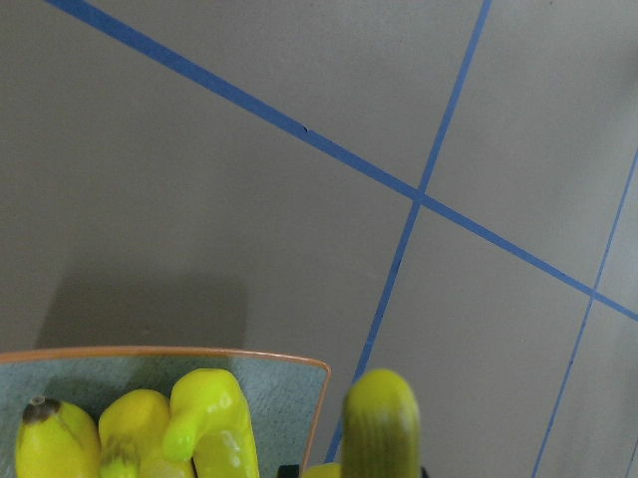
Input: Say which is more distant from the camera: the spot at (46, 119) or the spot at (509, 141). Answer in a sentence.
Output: Given the spot at (46, 119) and the spot at (509, 141), the farther one from the lens is the spot at (509, 141).
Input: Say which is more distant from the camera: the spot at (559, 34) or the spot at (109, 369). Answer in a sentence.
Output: Given the spot at (559, 34) and the spot at (109, 369), the farther one from the lens is the spot at (559, 34).
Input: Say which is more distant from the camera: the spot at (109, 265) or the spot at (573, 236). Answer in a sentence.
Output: Given the spot at (109, 265) and the spot at (573, 236), the farther one from the lens is the spot at (573, 236).
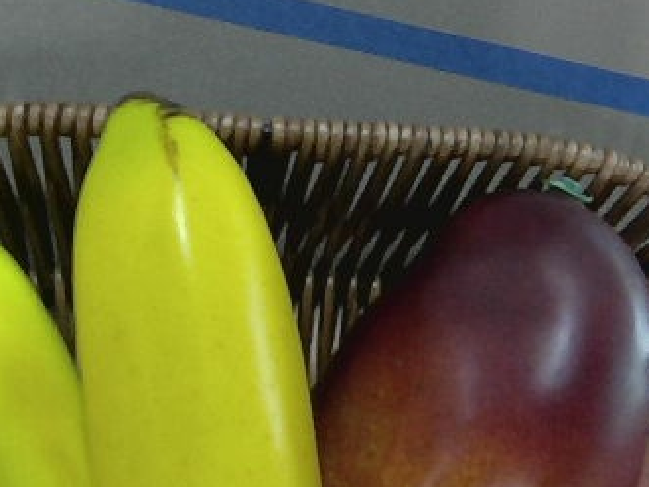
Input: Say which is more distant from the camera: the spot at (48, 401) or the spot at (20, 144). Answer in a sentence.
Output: Given the spot at (48, 401) and the spot at (20, 144), the farther one from the lens is the spot at (20, 144).
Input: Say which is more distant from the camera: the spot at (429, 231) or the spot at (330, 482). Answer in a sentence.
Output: Given the spot at (429, 231) and the spot at (330, 482), the farther one from the lens is the spot at (429, 231).
